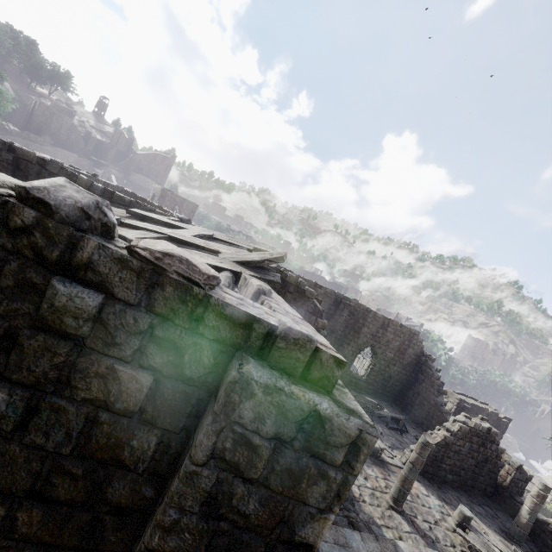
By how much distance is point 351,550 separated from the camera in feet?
27.8

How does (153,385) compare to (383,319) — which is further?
(383,319)

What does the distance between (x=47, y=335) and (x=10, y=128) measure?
257ft

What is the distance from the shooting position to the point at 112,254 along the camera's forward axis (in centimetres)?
196

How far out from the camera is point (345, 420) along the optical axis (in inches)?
83.2

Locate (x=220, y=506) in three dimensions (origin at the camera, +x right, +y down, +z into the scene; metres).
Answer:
(-0.41, 1.68, 2.01)

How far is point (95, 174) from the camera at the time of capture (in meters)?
15.8

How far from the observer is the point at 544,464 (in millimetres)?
64812

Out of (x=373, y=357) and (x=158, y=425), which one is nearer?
(x=158, y=425)

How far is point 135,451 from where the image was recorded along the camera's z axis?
2211 millimetres

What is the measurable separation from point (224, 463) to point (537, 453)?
10405cm

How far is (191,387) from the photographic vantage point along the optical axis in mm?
2217

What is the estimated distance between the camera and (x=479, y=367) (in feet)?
242

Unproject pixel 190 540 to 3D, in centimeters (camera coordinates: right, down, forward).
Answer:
(-62, 191, 200)

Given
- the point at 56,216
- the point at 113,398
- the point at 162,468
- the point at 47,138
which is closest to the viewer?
the point at 56,216

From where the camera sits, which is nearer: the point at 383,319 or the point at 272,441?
the point at 272,441

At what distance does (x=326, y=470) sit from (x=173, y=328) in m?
1.61

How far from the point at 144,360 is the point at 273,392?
3.35 feet

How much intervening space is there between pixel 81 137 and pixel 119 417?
8295cm

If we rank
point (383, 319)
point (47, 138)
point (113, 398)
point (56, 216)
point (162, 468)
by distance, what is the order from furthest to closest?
point (47, 138) → point (383, 319) → point (162, 468) → point (113, 398) → point (56, 216)

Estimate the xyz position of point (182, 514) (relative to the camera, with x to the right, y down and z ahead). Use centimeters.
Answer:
(-67, 170, 197)

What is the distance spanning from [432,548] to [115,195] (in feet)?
59.7

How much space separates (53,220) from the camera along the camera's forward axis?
73.8 inches
